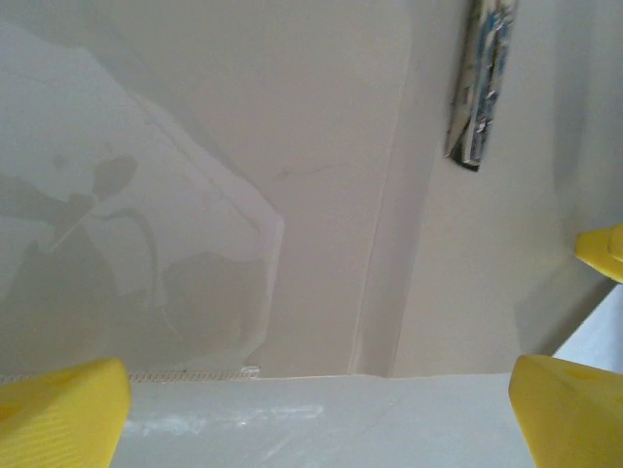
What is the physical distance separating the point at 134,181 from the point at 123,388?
0.060m

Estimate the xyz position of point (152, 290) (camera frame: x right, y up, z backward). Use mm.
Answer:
(-52, -18, -124)

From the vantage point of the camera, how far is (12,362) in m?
0.107

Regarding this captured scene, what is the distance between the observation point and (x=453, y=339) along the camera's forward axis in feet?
0.663

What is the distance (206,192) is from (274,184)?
2.5 centimetres

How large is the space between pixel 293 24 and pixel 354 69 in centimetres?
3.0

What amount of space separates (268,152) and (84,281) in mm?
73

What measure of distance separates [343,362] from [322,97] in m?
0.110

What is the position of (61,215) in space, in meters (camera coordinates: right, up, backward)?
(-0.072, 0.005, -0.109)

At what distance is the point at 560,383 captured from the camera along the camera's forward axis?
0.248ft

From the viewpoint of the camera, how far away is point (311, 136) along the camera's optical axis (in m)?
0.147

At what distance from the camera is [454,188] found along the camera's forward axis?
0.190m

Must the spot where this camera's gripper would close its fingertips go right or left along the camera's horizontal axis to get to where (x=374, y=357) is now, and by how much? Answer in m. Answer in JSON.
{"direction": "right", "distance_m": 0.027}

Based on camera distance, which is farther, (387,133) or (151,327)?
(387,133)

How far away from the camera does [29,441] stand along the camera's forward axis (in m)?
0.064

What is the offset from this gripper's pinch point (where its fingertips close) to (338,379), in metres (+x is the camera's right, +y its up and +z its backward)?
(0.010, -0.029, -0.073)

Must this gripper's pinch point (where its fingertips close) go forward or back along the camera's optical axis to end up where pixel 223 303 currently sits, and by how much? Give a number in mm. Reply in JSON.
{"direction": "forward", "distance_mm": 43}

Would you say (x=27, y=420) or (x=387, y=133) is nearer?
(x=27, y=420)

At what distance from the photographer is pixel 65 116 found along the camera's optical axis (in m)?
0.107

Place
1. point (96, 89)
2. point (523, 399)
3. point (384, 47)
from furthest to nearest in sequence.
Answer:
point (384, 47), point (96, 89), point (523, 399)

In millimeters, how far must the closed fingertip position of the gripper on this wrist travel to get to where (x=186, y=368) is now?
61

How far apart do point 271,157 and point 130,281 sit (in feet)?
0.207

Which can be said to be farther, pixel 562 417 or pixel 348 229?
pixel 348 229

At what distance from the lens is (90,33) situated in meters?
0.108

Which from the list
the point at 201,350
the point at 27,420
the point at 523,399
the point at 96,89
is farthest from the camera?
the point at 201,350

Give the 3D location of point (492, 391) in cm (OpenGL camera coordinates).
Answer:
(10.7, -9.4, -22.6)

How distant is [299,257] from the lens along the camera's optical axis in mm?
150
